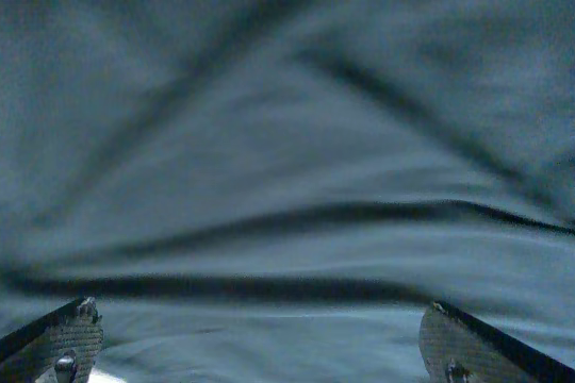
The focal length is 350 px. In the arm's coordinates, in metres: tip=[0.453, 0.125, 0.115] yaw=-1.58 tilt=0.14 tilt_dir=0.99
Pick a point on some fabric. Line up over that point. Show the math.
Fabric: at (266, 169)
Going straight down, the gripper lands at: (285, 177)
Offset right in the picture ≈ -0.011 m
Offset up in the picture ≈ 0.005 m
Picture right, in the arm's axes = (cos(yaw), sin(yaw)) = (cos(-1.58), sin(-1.58)) = (-0.009, -1.000)
Picture up, in the arm's axes = (-sin(yaw), cos(yaw)) = (1.000, -0.009)
Move = offset right × picture right + offset up × picture up = -0.011 × (-0.009, -1.000) + 0.005 × (1.000, -0.009) = (0.005, 0.011) m
Goal = tip + move = (0.453, 0.125) + (0.005, 0.011) = (0.458, 0.136) m
Length of the move = √(0.005² + 0.011²) = 0.012 m
Lined up to begin with (within 0.02 m)? 0.012 < 0.02, so yes
